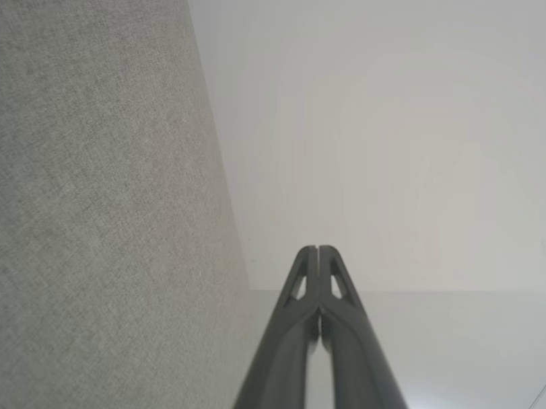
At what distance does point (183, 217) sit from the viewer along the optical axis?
295mm

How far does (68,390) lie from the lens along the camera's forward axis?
0.178 metres

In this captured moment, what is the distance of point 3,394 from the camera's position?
14.7 centimetres

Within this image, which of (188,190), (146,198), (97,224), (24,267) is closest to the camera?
(24,267)

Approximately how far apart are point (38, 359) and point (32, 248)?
5.1 centimetres

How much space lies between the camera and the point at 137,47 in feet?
0.769

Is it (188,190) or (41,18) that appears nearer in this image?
(41,18)

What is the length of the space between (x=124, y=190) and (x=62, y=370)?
0.332 feet

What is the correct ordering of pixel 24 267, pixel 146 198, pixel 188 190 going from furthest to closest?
pixel 188 190, pixel 146 198, pixel 24 267

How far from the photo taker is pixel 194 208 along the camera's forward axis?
31.9 cm

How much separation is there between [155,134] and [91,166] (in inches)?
2.72

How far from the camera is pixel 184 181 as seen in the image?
29.9cm

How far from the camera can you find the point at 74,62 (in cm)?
18.0

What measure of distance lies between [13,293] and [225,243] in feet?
0.908

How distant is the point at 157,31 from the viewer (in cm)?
26.3

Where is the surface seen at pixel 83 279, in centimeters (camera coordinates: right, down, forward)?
(-9.8, 3.9, 18.6)

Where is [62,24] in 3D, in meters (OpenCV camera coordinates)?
(-0.103, -0.089, 0.173)

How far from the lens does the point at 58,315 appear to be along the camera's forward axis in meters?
0.172

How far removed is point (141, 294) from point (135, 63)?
15.4 centimetres

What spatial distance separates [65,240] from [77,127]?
58 mm

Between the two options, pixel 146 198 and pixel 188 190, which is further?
pixel 188 190

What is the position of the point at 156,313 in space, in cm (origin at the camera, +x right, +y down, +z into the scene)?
(-8.3, 7.9, 25.2)

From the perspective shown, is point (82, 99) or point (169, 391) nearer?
point (82, 99)
